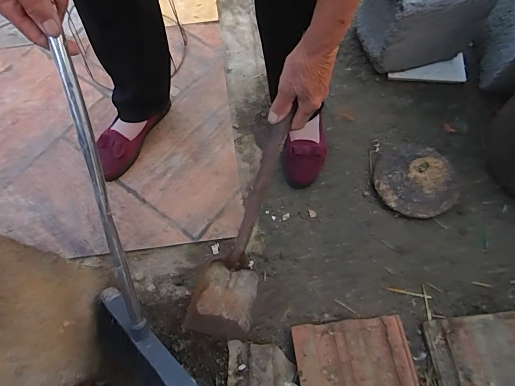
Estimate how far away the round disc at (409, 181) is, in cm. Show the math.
Edge pixels: (371, 181), (460, 181)
Actual span ≈ 19.7 cm
Apparent span = 460 - 371 = 89 px
Focal length ≈ 350 px
Distance = focal length * actual span / apparent span = 350 * 19.7 / 89 = 77.5 cm
